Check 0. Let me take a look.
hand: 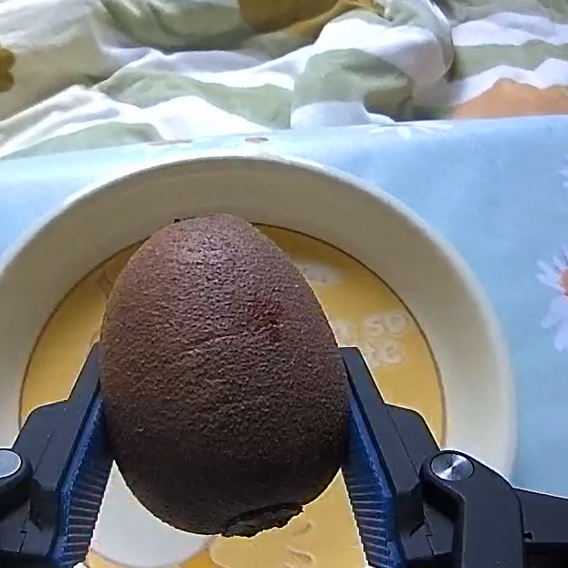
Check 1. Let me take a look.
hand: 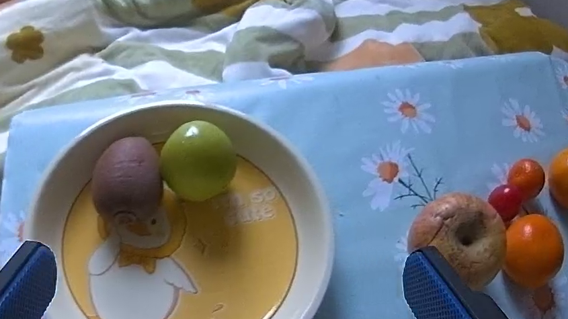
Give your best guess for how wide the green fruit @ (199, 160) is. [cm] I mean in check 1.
5.2
